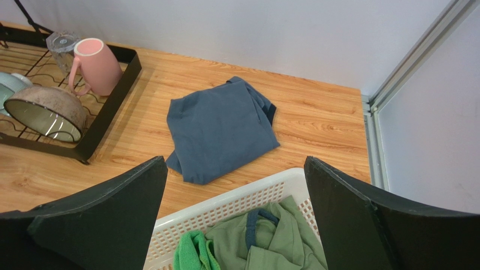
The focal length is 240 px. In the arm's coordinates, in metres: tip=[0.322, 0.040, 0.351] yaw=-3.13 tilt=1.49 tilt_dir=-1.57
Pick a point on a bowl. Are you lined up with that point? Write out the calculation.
Bowl: at (62, 113)
Where the gripper would land if lowered straight down: (222, 245)
Error right in the image ~ -0.284 m
Error up in the image ~ 0.195 m
Image right, in the arm's axes = (cos(yaw), sin(yaw)) = (cos(-3.13), sin(-3.13)) = (-1.000, -0.012)
Image up, in the arm's axes = (-sin(yaw), cos(yaw)) = (0.012, -1.000)
Move = error right * image right + error up * image up = -0.284 * (-1.000, -0.012) + 0.195 * (0.012, -1.000) = (0.286, -0.192) m
New position = tip + move = (0.322, 0.040) + (0.286, -0.192) = (0.608, -0.152) m
Length of the move = sqrt(0.286**2 + (-0.192)**2) = 0.344 m
Lined up (within 0.02 m)? 0.344 >= 0.02, so no
